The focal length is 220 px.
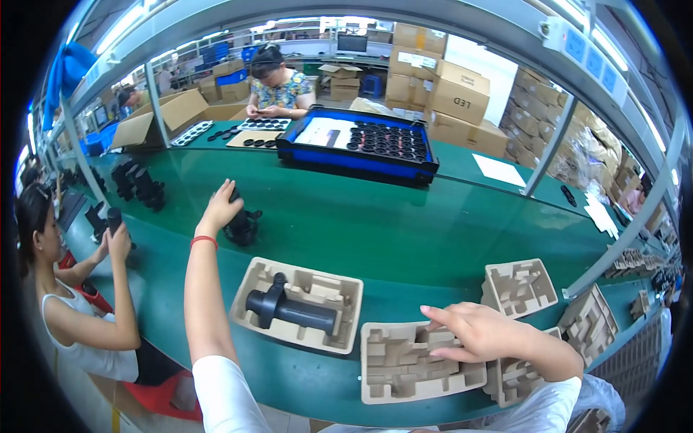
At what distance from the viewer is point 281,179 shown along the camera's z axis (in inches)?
28.97

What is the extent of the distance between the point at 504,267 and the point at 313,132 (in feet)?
3.01

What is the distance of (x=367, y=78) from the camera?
357.4 cm

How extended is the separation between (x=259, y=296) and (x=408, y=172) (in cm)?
62.5

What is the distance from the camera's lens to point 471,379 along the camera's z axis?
0.27 metres

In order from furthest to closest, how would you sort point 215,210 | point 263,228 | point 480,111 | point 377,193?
point 480,111 > point 377,193 > point 263,228 > point 215,210

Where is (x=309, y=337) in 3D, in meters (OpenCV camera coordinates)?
(-0.075, 0.202, 0.320)

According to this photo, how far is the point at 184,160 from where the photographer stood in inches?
37.88

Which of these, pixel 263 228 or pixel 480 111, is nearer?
pixel 263 228

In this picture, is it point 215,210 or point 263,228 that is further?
point 263,228

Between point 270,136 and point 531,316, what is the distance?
1150 mm

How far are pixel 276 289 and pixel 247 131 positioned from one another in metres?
0.90

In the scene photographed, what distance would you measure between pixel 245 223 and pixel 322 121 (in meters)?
0.73

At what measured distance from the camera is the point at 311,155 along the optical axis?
0.77 m

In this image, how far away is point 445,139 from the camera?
1290 millimetres

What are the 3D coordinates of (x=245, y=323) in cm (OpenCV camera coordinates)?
(-18.8, 18.7, 31.6)

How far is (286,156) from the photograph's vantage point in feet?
2.55

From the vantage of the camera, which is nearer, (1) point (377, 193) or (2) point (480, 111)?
(1) point (377, 193)

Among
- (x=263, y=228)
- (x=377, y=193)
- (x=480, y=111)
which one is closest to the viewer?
(x=263, y=228)

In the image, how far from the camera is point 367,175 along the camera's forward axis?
2.566ft

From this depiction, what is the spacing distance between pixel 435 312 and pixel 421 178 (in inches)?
24.60

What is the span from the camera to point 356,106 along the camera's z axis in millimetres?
1585

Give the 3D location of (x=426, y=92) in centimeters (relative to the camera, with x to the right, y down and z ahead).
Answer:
(54.4, -92.9, 144.8)
